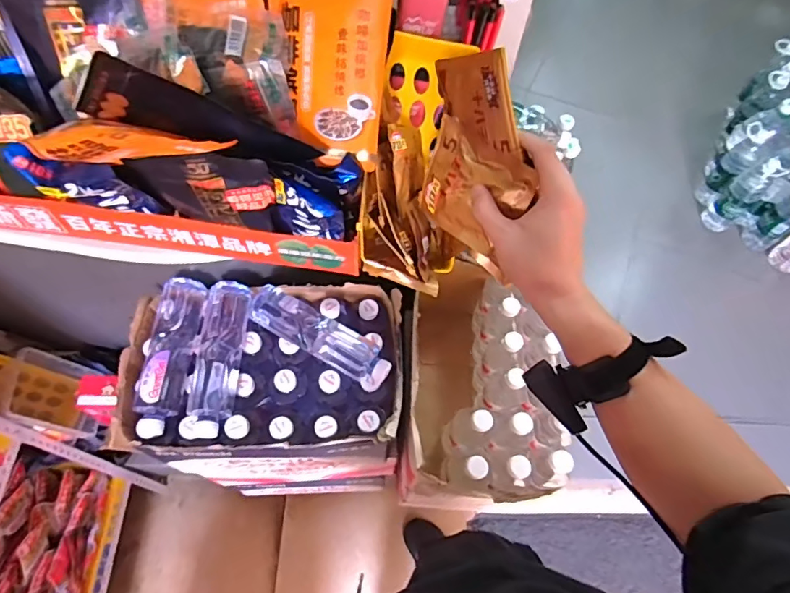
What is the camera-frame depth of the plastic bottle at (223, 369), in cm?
73.3
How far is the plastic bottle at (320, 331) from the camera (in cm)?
74.5
